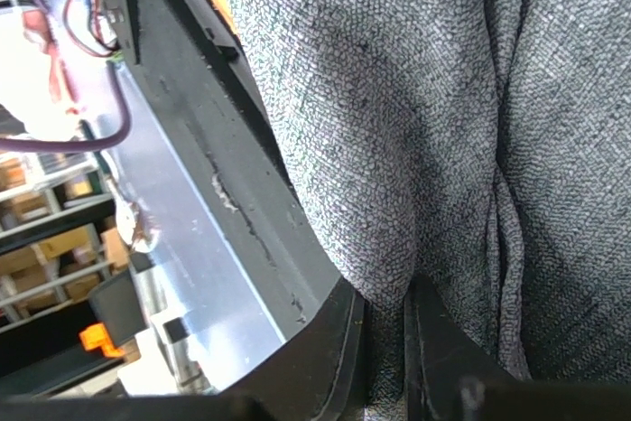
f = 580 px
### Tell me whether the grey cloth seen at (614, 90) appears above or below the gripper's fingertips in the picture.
above

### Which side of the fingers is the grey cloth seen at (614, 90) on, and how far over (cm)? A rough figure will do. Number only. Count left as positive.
-4

